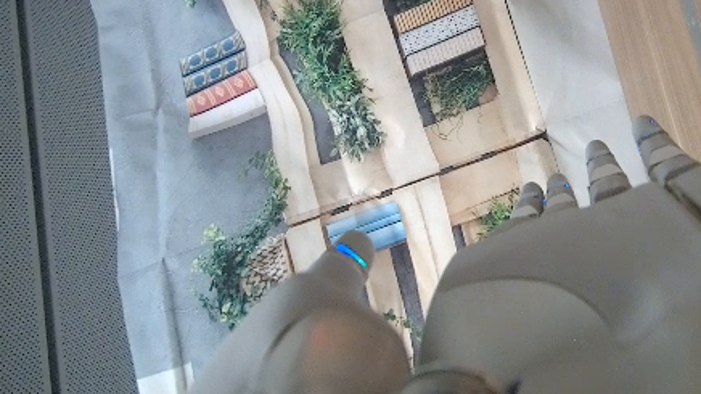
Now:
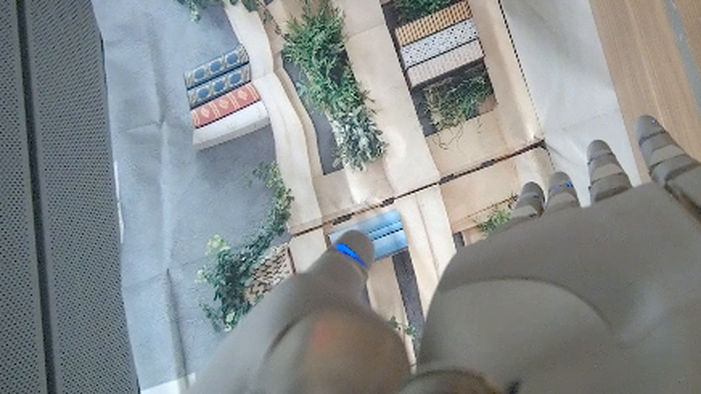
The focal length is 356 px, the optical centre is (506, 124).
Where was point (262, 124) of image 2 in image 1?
[259, 113]
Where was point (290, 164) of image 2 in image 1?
[287, 154]
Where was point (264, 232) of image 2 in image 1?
[260, 222]
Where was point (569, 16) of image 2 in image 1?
[574, 4]
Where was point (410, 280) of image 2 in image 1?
[408, 273]
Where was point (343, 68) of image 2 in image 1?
[340, 55]
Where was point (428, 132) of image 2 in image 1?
[427, 122]
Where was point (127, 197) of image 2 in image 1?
[123, 185]
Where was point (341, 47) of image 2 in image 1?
[338, 34]
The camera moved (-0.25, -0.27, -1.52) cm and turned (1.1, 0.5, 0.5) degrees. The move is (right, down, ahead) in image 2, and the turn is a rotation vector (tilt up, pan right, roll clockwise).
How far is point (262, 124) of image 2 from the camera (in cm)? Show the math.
Match in image 1: (259, 113)
Lens distortion: small
Without the rotation = (259, 113) rotated by (-1.1, -0.5, -0.5) degrees = (254, 122)
Shift in x = 254 − 262 = -8 px, too small to triangulate
Depth by eye ≈ 60.6 cm
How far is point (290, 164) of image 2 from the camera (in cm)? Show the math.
Match in image 1: (287, 154)
Lens distortion: small
Without the rotation = (287, 154) rotated by (-1.1, -0.5, -0.5) degrees = (283, 163)
Shift in x = 283 − 290 = -7 px, too small to triangulate
Depth by eye ≈ 58.6 cm
